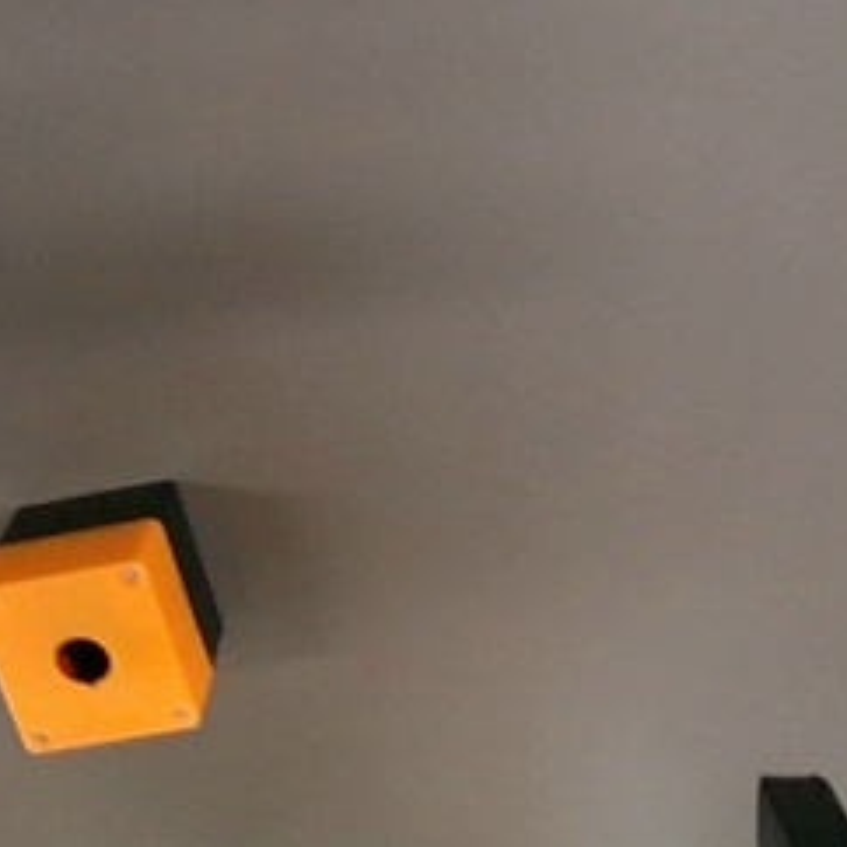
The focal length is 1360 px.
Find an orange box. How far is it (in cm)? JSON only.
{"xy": [96, 617], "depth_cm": 51.1}
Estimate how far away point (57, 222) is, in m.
0.52
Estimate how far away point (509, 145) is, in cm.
50.2
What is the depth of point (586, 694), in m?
0.60
